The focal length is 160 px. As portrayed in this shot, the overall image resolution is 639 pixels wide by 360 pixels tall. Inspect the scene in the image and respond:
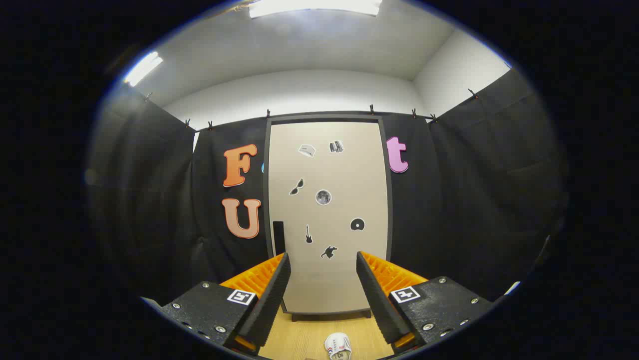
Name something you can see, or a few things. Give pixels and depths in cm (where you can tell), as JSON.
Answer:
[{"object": "booth beneath white ceiling lights", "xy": [314, 7]}, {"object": "square black-and-white marker", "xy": [405, 294], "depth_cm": 6.1}, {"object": "tall beige shoe cabinet", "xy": [329, 209], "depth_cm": 44.8}, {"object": "dark handle", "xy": [278, 237], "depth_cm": 43.9}, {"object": "white shoe", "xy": [338, 346]}, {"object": "wooden floor", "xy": [295, 340]}]

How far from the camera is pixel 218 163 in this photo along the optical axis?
994 mm

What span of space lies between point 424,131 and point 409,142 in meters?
0.203

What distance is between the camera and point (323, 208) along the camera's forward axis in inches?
17.66

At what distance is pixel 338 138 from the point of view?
0.476 m

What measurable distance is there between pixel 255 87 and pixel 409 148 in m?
1.557

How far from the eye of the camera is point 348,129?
0.480 meters

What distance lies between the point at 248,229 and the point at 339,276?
71.6 cm

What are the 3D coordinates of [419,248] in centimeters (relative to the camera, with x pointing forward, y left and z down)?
(92.2, -66.4, 49.6)

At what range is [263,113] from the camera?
1.167 meters

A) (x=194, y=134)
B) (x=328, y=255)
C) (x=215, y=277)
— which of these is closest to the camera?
(x=328, y=255)

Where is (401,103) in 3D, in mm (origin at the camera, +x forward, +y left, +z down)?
(1318, -782, -958)

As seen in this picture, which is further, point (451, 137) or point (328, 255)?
point (451, 137)

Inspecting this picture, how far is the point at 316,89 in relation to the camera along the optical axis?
1.293 metres

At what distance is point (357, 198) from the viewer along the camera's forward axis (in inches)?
17.77

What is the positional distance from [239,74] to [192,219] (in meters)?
1.782

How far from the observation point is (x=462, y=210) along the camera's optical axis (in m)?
0.817

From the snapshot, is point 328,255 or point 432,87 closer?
point 328,255
